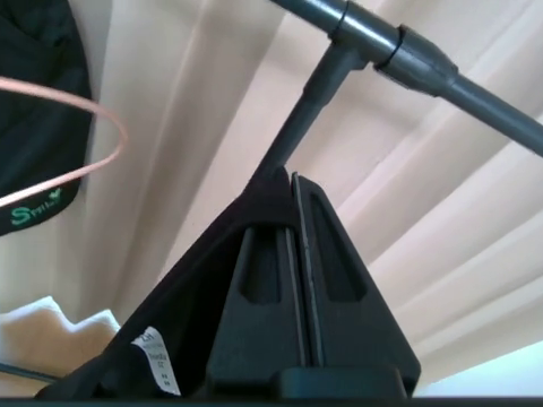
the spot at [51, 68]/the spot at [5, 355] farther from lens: the spot at [5, 355]
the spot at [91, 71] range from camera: 52.5cm
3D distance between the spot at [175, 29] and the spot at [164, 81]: 8.4cm
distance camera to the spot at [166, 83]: 54.7cm
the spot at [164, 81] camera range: 54.6cm
